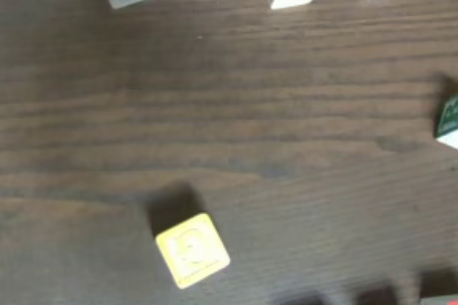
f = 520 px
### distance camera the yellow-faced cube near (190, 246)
Around 0.270 m.

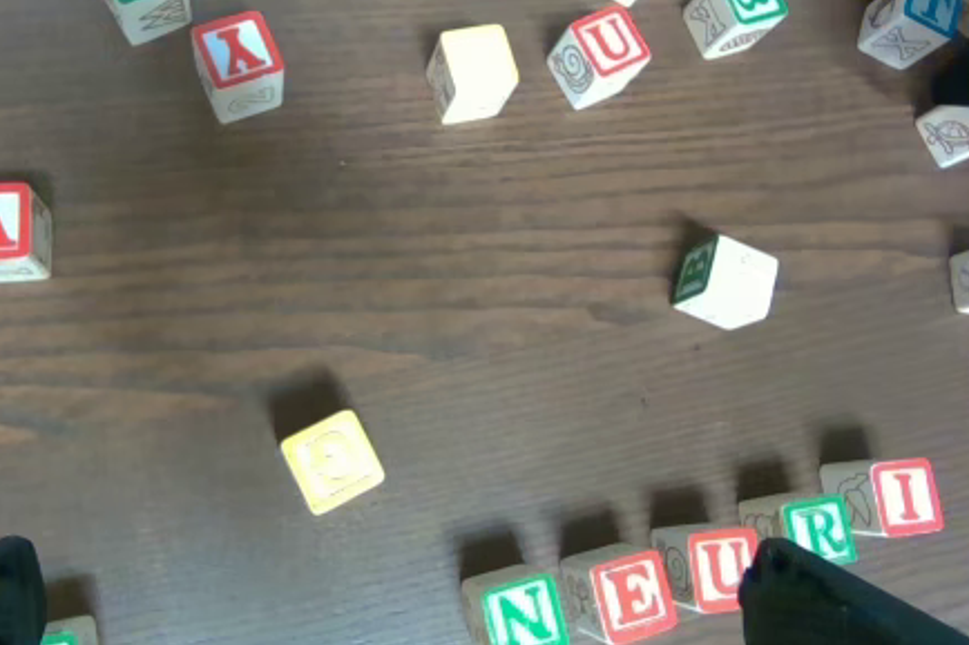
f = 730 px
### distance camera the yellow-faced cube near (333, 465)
Around 0.269 m.

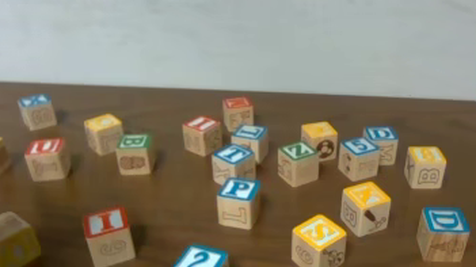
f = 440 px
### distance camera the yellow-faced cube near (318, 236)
Around 0.312 m.

